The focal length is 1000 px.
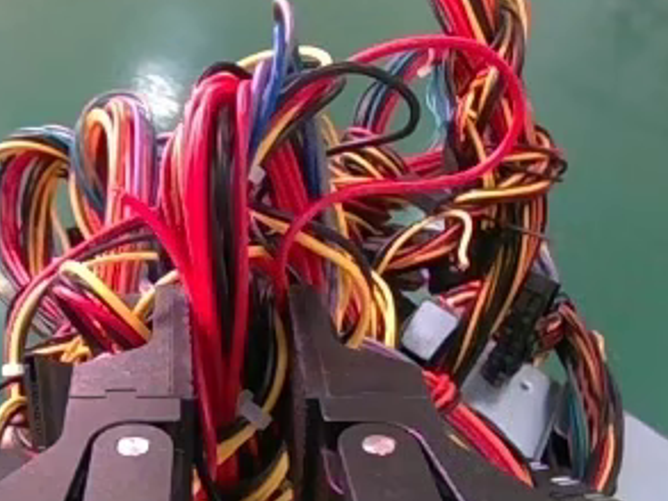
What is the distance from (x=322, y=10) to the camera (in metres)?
2.961

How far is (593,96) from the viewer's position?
3096mm

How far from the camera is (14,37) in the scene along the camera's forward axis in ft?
7.526

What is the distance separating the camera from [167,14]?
2630 mm

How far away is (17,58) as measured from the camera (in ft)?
7.332

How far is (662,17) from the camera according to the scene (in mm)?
3662

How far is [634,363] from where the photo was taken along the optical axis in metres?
2.247
